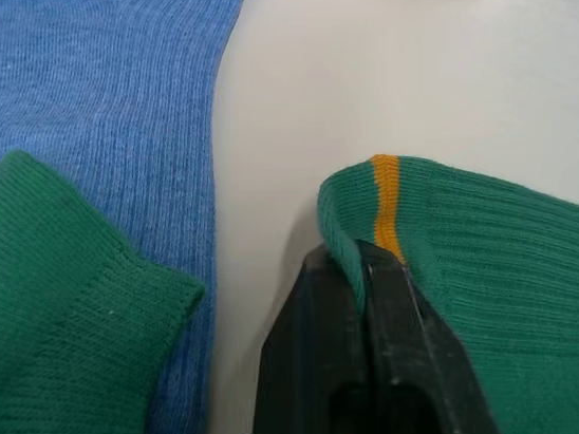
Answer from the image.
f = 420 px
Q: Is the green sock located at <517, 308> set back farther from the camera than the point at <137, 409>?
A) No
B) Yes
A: B) Yes
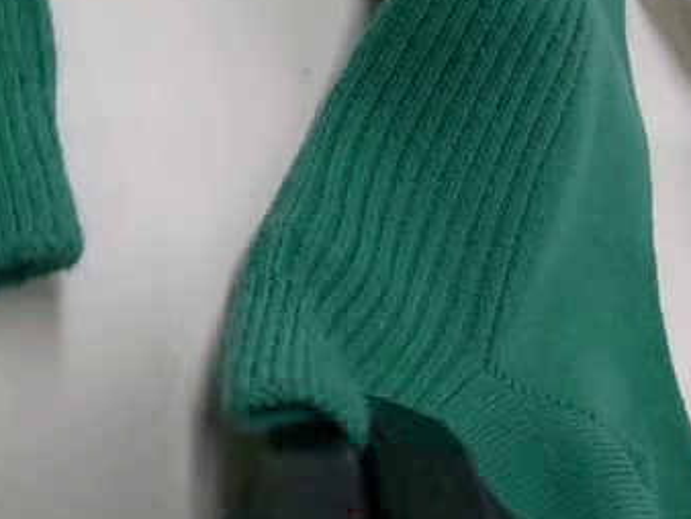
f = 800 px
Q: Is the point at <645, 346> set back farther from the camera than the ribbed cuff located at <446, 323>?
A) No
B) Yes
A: B) Yes
